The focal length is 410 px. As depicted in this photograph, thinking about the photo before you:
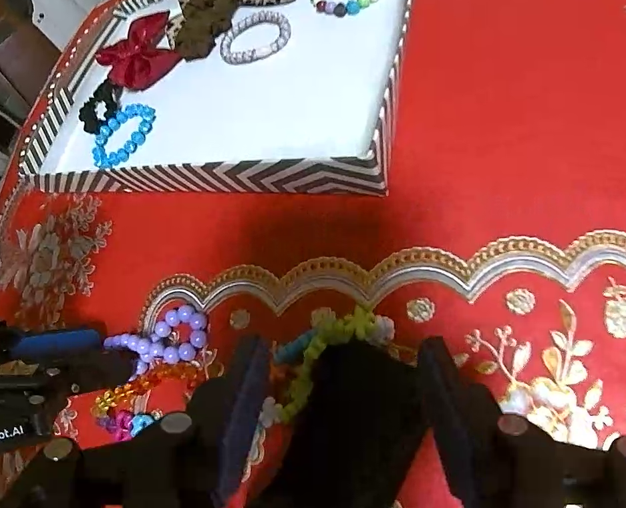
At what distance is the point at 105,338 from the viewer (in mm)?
237

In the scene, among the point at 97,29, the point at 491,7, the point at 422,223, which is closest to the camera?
the point at 422,223

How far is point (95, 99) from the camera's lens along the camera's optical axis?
0.34 m

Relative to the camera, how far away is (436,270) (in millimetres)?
177

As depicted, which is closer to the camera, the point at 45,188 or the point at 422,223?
the point at 422,223

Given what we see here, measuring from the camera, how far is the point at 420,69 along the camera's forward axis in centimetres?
21.9

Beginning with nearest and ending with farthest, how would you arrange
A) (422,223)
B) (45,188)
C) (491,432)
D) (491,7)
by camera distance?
(491,432) < (422,223) < (491,7) < (45,188)

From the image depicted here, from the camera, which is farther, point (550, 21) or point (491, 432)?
point (550, 21)

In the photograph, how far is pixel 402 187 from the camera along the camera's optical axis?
19.7 cm

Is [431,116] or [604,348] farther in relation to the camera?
[431,116]

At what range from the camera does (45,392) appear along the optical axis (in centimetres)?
14.6

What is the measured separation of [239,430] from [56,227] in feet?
0.99

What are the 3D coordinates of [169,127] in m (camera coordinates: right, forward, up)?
(-0.108, 0.282, 0.093)

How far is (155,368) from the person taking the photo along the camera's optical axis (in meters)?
0.21

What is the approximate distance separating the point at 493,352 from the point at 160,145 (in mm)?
254

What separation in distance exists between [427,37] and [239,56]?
0.441 feet

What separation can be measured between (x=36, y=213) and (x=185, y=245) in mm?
216

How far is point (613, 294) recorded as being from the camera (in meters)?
0.14

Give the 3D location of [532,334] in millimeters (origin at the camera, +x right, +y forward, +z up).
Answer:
(91, 151, -35)

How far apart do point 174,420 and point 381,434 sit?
0.08 meters

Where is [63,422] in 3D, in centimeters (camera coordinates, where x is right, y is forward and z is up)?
(-17.6, 23.0, -11.8)

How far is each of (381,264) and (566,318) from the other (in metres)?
0.09

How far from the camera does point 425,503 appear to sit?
0.469 feet
